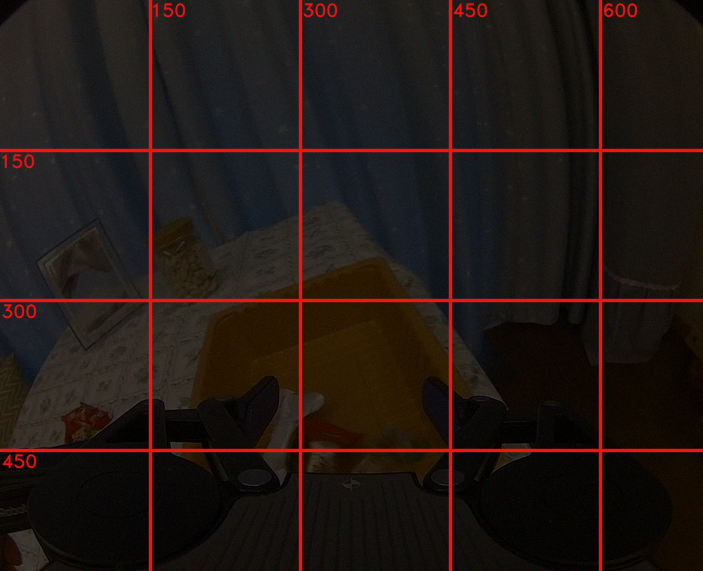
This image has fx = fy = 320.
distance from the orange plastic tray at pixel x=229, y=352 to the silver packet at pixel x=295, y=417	12.5 centimetres
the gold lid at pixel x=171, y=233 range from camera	49.1 centimetres
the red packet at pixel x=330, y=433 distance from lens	24.4 centimetres
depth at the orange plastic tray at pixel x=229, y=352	34.7 centimetres
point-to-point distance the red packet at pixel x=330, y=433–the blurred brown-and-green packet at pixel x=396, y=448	5.3 centimetres
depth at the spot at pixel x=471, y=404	9.1 centimetres
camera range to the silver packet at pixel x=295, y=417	26.8 centimetres
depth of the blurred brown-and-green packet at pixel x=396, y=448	23.0 centimetres
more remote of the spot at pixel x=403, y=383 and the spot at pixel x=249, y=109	The spot at pixel x=249, y=109
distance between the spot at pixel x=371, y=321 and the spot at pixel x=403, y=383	10.4 centimetres
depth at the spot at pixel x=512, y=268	115.6 centimetres
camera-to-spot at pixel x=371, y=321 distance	38.4 centimetres
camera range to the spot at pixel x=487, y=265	112.0 centimetres
